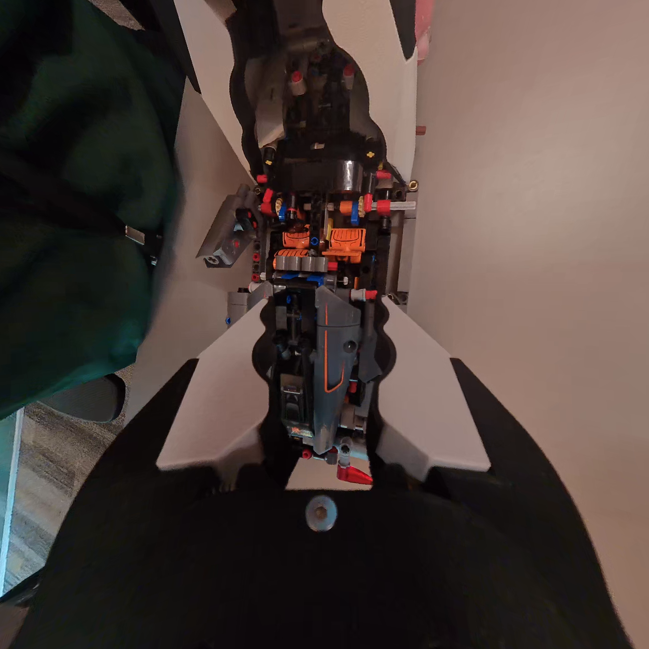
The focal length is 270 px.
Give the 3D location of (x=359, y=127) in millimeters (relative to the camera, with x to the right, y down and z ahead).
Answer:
(19, -108, 149)

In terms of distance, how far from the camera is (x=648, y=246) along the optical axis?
0.154 meters

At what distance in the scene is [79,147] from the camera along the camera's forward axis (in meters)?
0.171

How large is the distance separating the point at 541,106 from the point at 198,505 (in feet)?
0.820

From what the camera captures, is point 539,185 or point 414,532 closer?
point 414,532

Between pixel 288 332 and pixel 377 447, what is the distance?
0.296 feet

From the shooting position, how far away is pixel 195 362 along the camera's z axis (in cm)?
8.9

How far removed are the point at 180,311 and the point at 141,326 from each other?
0.127 feet

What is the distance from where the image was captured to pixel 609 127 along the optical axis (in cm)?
15.4

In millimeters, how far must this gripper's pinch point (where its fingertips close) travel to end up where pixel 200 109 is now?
206

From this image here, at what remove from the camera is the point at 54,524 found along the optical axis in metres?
1.547

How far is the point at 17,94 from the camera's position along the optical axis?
0.145 meters

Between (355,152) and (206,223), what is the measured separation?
0.143 m

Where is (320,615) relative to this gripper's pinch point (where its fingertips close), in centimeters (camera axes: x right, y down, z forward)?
(-0.1, 5.6, -11.4)

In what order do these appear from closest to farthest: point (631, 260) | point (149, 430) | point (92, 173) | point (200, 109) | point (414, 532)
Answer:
point (414, 532), point (149, 430), point (631, 260), point (92, 173), point (200, 109)

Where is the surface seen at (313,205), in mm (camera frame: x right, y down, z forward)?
(-7, -74, 170)

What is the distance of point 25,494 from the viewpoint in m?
1.595

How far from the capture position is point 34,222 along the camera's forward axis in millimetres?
157

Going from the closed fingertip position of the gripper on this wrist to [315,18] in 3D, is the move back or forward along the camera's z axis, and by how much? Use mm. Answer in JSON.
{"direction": "forward", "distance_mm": 33}

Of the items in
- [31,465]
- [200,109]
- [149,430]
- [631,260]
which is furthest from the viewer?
[31,465]

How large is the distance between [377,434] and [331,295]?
0.081m

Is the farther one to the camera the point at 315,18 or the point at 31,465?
the point at 31,465

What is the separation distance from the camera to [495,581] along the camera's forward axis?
42 mm

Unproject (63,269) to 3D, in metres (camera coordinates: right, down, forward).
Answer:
(-0.170, -0.036, 0.177)

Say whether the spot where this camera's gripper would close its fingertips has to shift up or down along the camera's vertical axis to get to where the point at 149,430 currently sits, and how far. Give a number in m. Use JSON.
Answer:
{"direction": "down", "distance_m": 0.041}

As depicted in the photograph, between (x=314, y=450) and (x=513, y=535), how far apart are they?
12.5cm
